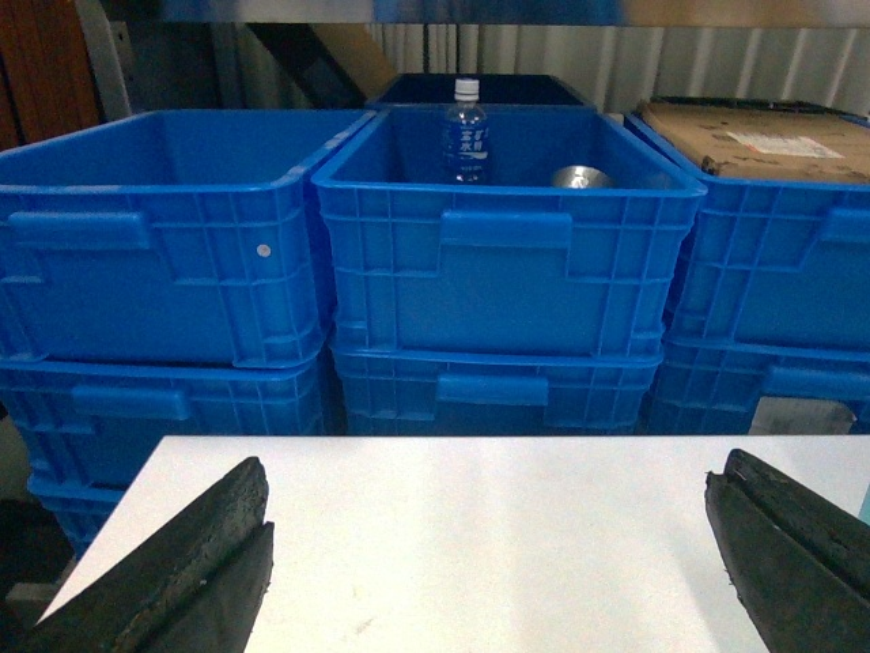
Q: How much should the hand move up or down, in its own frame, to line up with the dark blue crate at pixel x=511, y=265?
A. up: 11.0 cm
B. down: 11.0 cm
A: B
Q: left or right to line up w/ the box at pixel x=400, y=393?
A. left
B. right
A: A
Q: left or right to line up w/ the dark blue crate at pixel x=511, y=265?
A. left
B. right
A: B
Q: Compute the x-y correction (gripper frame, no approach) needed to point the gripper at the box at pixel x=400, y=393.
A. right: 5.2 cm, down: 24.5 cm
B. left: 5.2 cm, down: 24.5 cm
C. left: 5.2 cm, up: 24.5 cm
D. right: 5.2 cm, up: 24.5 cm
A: B
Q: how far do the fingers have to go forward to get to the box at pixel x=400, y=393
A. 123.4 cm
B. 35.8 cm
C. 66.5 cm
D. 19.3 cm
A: B
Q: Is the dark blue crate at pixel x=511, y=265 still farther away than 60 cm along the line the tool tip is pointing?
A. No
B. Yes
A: A
